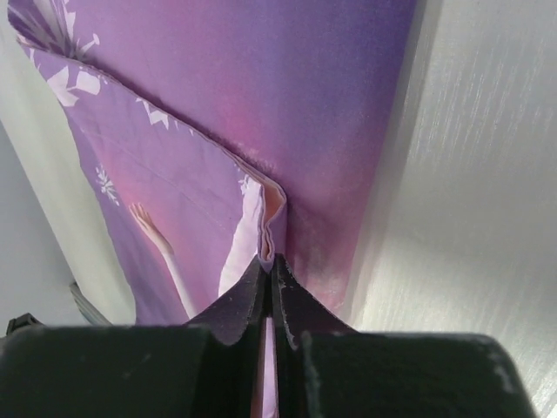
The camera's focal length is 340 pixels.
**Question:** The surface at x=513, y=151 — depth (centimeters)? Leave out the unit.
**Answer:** 9.4

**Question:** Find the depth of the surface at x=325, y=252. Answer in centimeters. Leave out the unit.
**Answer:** 15.9

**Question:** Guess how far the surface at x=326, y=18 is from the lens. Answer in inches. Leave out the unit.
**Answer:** 4.4

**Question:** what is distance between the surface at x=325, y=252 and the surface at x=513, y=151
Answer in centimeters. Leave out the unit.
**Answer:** 8.6

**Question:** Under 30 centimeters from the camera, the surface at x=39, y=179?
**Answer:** No.

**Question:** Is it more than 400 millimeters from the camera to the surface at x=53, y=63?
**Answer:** No.

